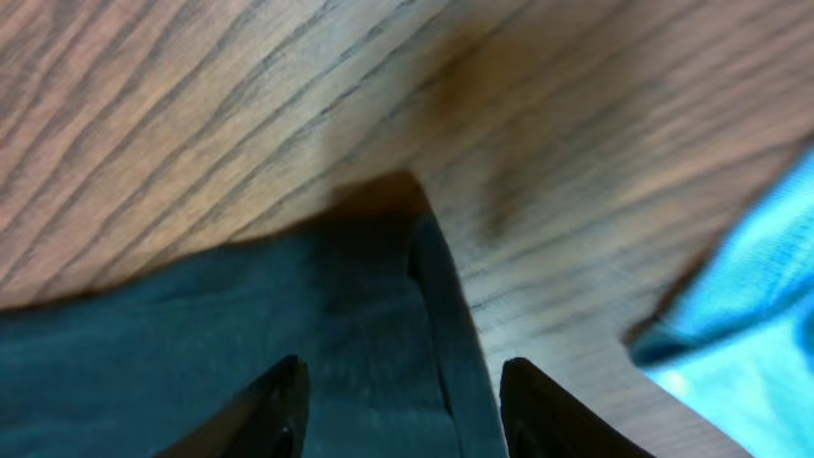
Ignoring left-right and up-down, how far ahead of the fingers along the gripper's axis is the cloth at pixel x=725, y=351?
19 millimetres
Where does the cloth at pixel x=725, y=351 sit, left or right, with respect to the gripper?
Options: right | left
right
